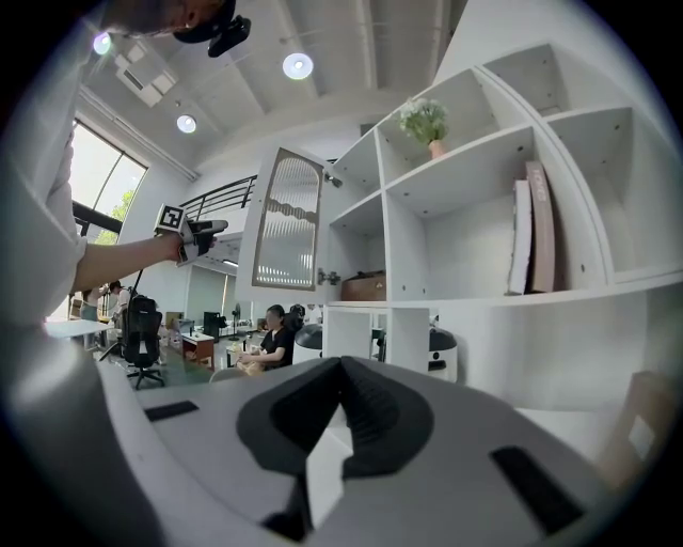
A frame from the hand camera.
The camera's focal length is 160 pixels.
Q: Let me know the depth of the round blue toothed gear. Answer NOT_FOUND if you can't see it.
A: NOT_FOUND
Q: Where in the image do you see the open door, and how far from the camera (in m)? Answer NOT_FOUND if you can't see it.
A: [289, 220], 0.52 m
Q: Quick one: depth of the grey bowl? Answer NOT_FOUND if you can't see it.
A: NOT_FOUND
